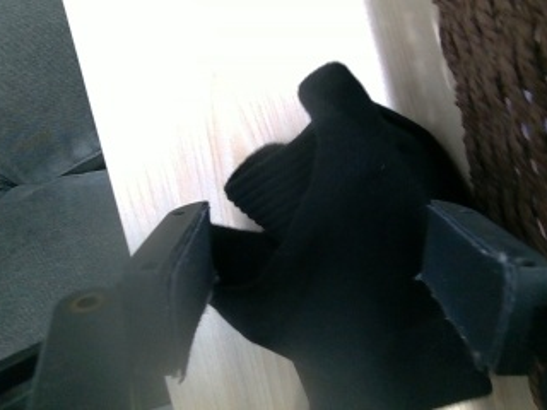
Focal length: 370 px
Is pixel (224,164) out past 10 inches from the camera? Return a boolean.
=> false
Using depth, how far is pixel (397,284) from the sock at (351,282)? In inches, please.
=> 0.7
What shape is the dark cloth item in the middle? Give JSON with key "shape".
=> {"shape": "irregular, crumpled and folded"}
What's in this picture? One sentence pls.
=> A crumpled black piece of fabric, possibly a sock, lies on a light wood-grain surface between two dark gripper fingers, with grey fabric on the left and brown woven material on the right.
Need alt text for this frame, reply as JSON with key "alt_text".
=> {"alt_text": "Wrist-camera view of a crumpled black fabric item between two gripper fingers on a pale wood-grain surface"}
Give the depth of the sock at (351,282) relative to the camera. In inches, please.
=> 6.0
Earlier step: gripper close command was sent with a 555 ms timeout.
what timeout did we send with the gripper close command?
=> The gripper close command was sent with a 555 ms timeout.
